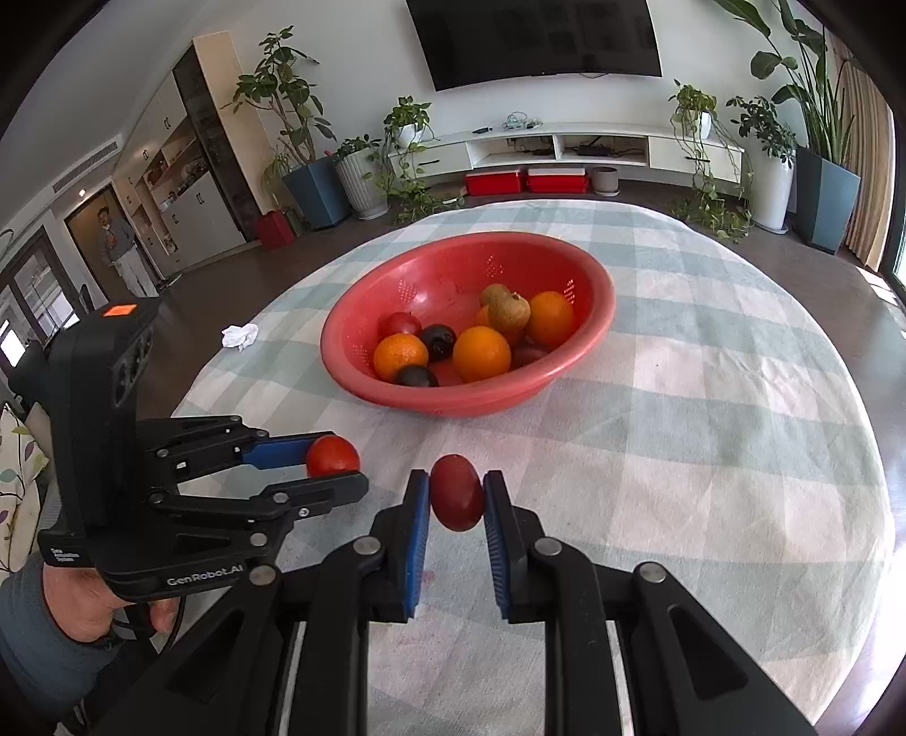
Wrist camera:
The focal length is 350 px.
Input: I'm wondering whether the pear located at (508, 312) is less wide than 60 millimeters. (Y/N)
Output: Y
